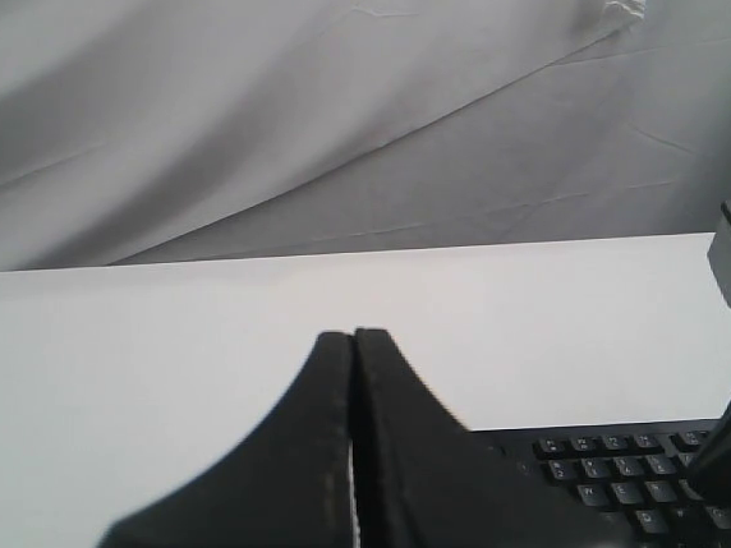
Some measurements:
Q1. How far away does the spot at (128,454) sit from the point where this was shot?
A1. 0.330 m

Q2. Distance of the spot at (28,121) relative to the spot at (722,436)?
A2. 0.719 m

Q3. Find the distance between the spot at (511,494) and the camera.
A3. 0.065 m

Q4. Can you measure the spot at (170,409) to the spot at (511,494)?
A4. 0.320 m

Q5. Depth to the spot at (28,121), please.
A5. 0.688 m

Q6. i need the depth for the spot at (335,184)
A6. 0.730 m

